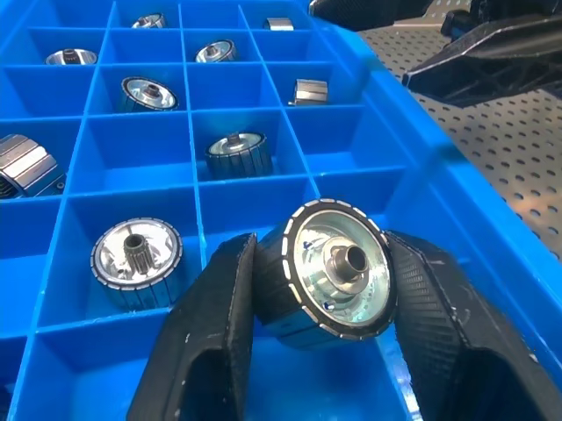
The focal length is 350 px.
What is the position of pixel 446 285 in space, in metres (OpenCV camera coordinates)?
(0.035, 0.015, 0.071)

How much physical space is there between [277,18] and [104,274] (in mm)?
260

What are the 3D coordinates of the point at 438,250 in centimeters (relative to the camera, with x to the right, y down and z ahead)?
(4.0, 0.9, 8.5)

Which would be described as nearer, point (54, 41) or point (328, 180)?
point (328, 180)

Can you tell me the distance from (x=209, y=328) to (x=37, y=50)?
0.26 meters

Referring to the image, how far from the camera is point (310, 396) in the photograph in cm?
12.7

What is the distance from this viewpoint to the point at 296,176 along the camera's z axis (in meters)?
0.16

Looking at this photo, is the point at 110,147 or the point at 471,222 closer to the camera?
the point at 471,222

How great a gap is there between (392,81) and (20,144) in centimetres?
19.6

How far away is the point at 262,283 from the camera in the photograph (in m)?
0.09

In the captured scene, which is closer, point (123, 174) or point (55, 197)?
point (55, 197)

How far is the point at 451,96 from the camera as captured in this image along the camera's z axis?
0.12 metres

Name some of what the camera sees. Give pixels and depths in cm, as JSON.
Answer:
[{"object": "shiny knurled roller", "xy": [327, 273], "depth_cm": 8.7}]

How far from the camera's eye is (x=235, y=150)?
184 millimetres

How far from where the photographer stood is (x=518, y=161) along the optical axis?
27.2cm

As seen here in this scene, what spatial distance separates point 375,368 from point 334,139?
0.14 metres

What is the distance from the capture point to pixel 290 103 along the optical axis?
236 millimetres

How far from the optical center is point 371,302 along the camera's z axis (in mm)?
90
